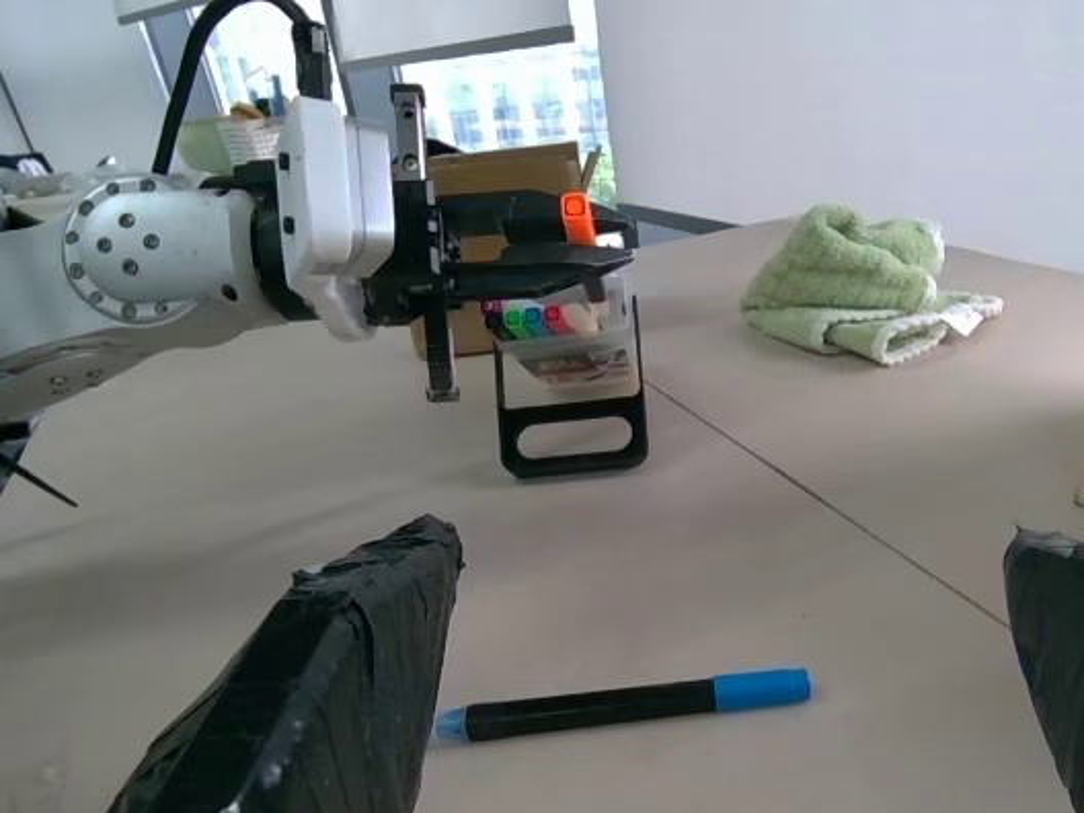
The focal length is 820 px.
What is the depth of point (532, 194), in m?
0.356
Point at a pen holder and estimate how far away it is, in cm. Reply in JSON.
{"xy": [586, 370], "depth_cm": 44.1}
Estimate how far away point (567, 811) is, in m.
0.244
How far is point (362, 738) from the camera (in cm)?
7.0
